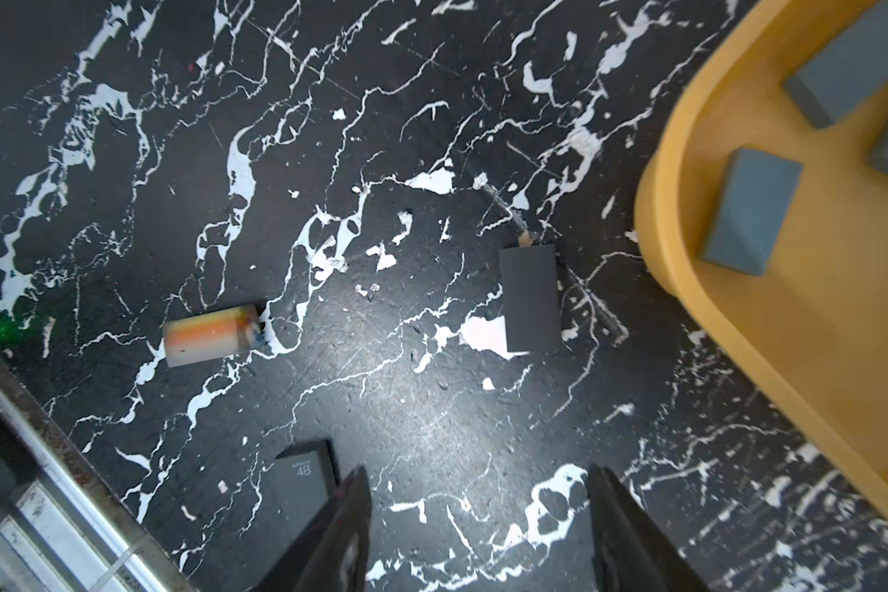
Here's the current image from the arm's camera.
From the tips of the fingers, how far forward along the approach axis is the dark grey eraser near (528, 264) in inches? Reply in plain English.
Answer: Approx. 3 inches.
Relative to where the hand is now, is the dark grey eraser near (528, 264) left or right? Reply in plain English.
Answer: Confirmed: right.
